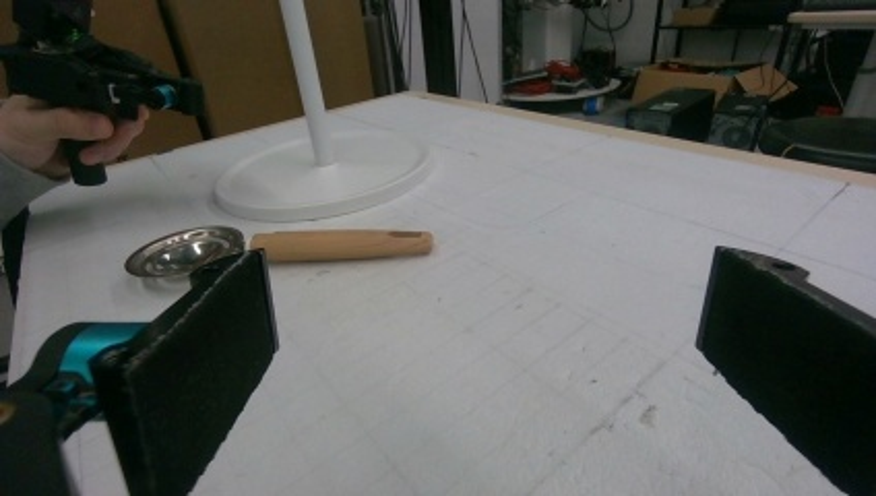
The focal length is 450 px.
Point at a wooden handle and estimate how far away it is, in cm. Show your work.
Location: (354, 242)
Edge pixels: (265, 248), (430, 241)
Apparent size = sqrt((430 - 265)^2 + (248 - 241)^2) = 165 px
True size: about 10.8 cm
Depth = focal length * true size / apparent size = 450 * 10.8 / 165 = 29.5 cm
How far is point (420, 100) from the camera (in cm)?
71.2
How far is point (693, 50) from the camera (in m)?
2.778
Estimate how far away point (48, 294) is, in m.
0.296
